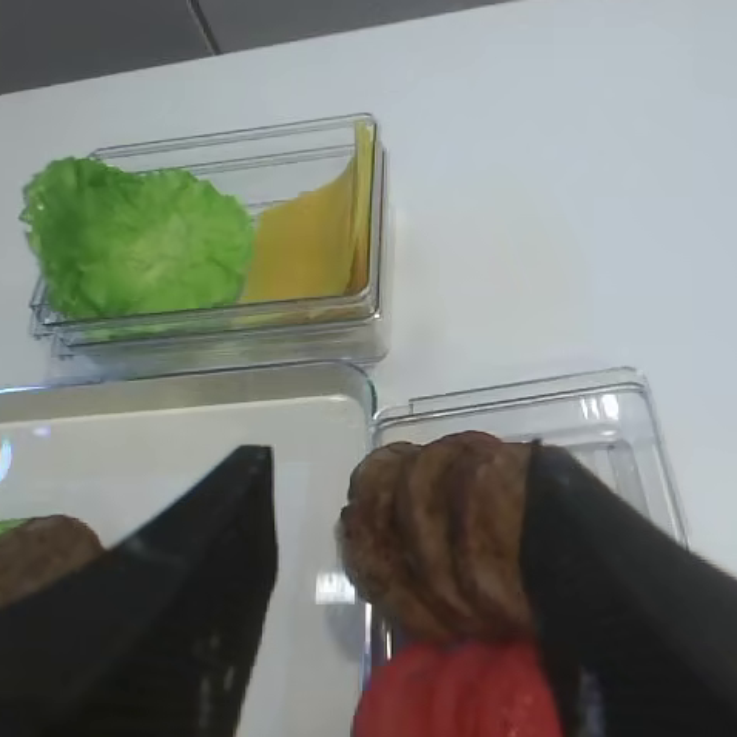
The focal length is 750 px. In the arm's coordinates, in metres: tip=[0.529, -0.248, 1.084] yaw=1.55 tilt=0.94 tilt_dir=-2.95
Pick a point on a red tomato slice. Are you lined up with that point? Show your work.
Red tomato slice: pixel (393, 705)
Spot straight below the gripper: (553, 705)
Gap right in the picture ≈ -0.055 m
Gap up in the picture ≈ -0.004 m
Picture right, in the arm's axes = (cos(yaw), sin(yaw)) = (cos(1.55), sin(1.55)) = (0.021, 1.000)
Picture up, in the arm's axes = (-sin(yaw), cos(yaw)) = (-1.000, 0.021)
Move = gap right · picture right + gap up · picture up = -0.055 · (0.021, 1.000) + (-0.004) · (-1.000, 0.021) = (0.003, -0.055) m
Goal = tip + move = (0.529, -0.248) + (0.003, -0.055) = (0.532, -0.303) m
Distance to move = √(0.003² + (-0.055)²) = 0.055 m
Lined up (within 0.02 m)? 0.055 ≥ 0.02, so no
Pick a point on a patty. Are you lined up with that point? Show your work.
Patty: pixel (45, 548)
Spot straight below the gripper: (553, 705)
Gap right in the picture ≈ -0.233 m
Gap up in the picture ≈ 0.069 m
Picture right, in the arm's axes = (cos(yaw), sin(yaw)) = (cos(1.55), sin(1.55)) = (0.021, 1.000)
Picture up, in the arm's axes = (-sin(yaw), cos(yaw)) = (-1.000, 0.021)
Move = gap right · picture right + gap up · picture up = -0.233 · (0.021, 1.000) + 0.069 · (-1.000, 0.021) = (-0.074, -0.232) m
Goal = tip + move = (0.529, -0.248) + (-0.074, -0.232) = (0.455, -0.480) m
Distance to move = √((-0.074)² + (-0.232)²) = 0.244 m
Lined up (within 0.02 m)? 0.244 ≥ 0.02, so no
